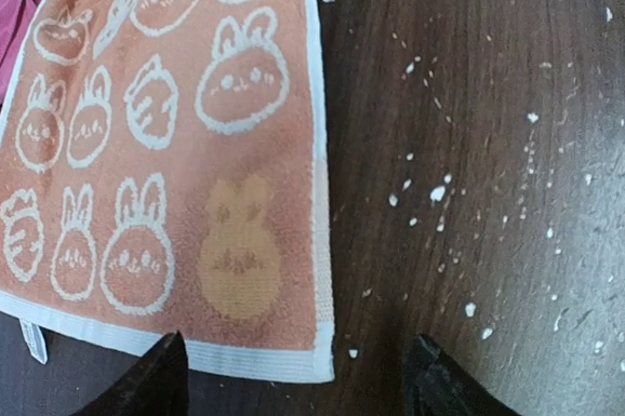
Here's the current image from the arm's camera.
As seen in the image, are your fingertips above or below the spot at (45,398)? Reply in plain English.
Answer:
The fingertips appear above the spot at (45,398) in the image.
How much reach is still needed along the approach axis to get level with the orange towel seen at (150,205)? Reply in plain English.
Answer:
Still 8.1 centimeters.
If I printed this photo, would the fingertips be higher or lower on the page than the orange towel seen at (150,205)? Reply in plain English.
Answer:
The fingertips are lower in the photo.
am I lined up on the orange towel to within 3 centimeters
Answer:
No
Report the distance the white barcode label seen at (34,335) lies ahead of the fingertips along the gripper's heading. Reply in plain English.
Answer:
5.1 centimeters from the fingertips.
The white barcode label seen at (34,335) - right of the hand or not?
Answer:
No
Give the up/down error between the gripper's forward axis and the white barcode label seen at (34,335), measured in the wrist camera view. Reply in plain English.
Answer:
I'd say 8.4 centimeters down.
